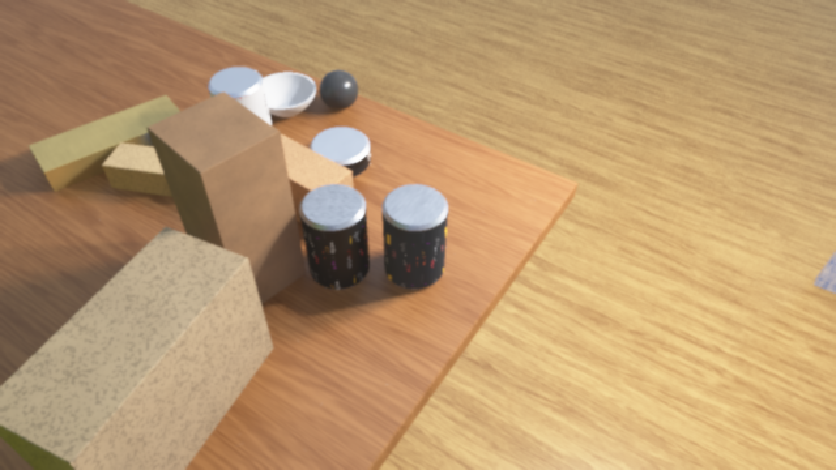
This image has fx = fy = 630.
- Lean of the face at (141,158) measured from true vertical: 90°
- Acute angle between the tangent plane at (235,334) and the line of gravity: 0°
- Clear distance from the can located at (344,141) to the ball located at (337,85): 67 millimeters
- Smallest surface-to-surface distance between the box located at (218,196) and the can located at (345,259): 5 millimeters
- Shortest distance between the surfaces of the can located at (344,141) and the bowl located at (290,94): 67 millimeters
